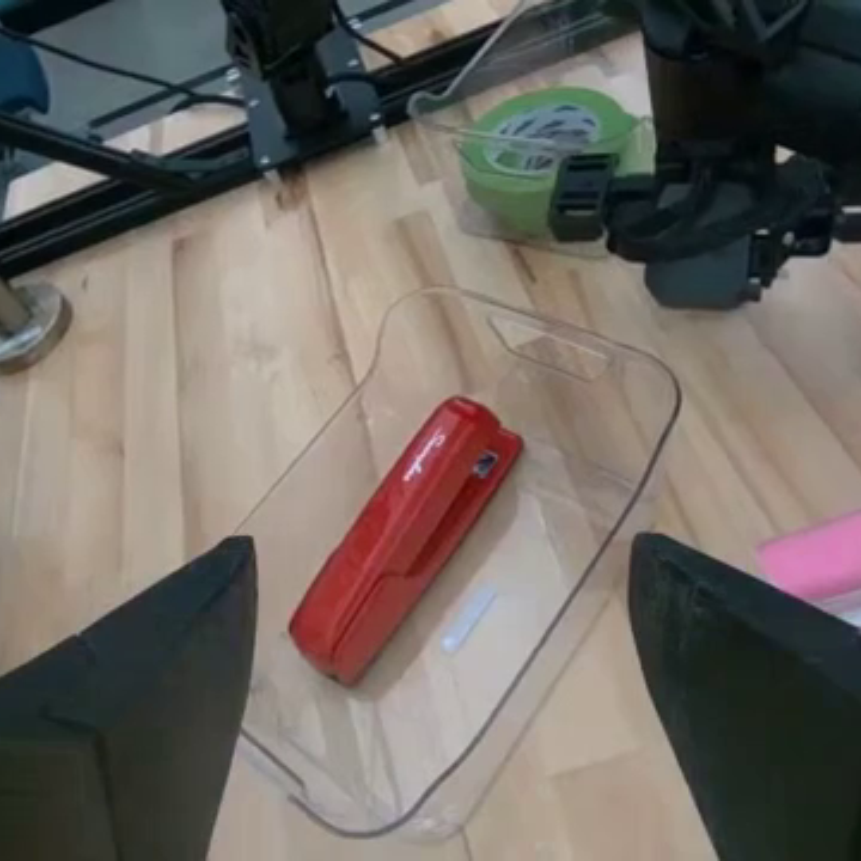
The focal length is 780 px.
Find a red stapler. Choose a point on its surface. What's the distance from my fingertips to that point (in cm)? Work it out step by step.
Where the fingertips would meet: pixel (450, 568), depth ≈ 10.9 cm
Red stapler: pixel (443, 479), depth ≈ 42.3 cm
Ahead = object depth - fingertip depth = 42.3 - 10.9 = 31.4 cm
Right of the fingertips ≈ 2.7 cm
Down from the fingertips ≈ 0.5 cm
Distance = √(ahead² + right² + down²) = √(31.4² + 2.7² + 0.5²) = 31.5 cm
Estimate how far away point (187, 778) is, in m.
0.08
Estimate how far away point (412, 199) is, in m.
0.66
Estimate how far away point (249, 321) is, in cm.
63.2
